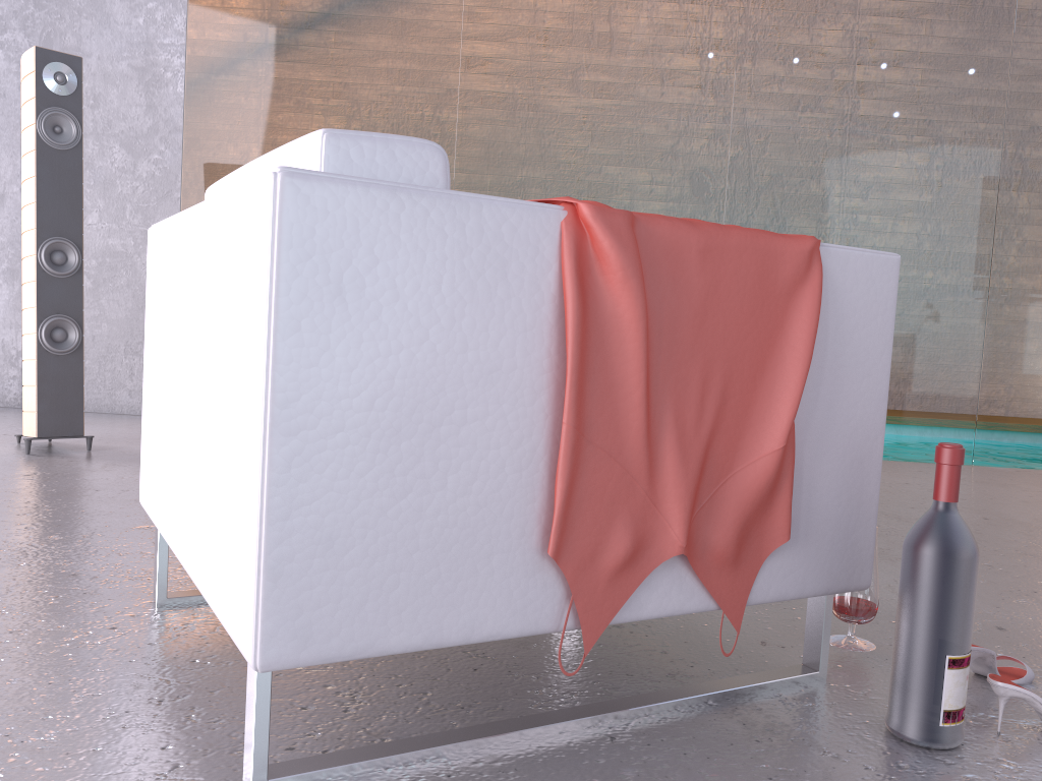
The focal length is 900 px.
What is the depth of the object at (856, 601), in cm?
172.1
